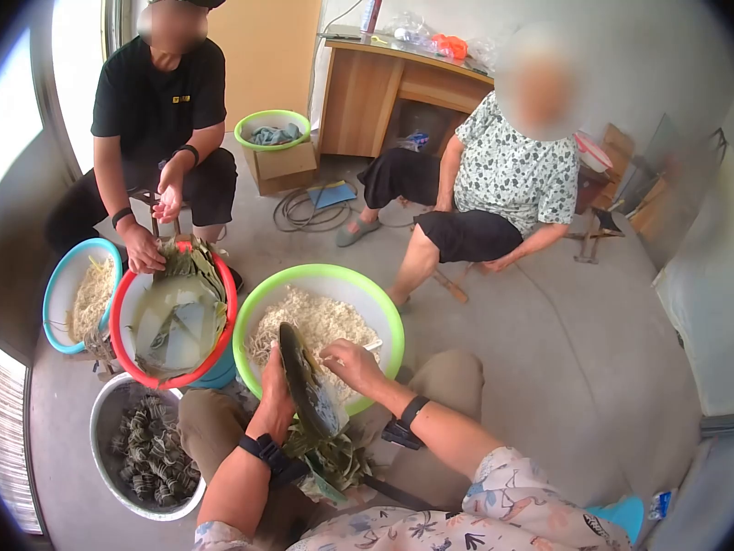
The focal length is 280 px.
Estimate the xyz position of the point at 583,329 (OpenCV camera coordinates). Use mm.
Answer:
(1182, 291, 1189)

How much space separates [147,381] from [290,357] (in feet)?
1.262

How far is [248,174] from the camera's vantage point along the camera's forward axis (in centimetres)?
139.2

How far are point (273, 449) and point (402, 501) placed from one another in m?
0.259

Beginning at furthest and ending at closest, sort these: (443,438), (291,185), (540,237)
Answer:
(291,185) → (540,237) → (443,438)

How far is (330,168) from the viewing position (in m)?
1.430

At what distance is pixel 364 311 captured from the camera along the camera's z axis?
0.724m

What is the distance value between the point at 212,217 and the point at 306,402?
2.244 feet

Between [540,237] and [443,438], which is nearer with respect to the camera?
[443,438]

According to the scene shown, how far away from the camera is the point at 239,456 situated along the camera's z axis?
30.9 centimetres

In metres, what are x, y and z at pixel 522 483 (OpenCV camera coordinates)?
(0.179, 0.242, 0.223)

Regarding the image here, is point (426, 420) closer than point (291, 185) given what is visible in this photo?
Yes

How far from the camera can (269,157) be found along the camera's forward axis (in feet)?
3.734

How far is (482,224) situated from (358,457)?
818 mm

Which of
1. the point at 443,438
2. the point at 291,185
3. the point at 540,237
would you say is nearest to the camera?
the point at 443,438

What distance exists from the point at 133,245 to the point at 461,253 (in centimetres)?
94.1

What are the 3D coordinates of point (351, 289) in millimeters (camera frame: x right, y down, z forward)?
(-39, 36, 722)

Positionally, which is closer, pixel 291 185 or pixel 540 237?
pixel 540 237

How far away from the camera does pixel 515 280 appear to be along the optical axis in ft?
4.429

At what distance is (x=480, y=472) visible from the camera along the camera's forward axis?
1.001 feet

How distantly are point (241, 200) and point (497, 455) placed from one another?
1.470 m

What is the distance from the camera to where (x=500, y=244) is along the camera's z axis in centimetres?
84.5

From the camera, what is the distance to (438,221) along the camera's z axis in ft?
2.382
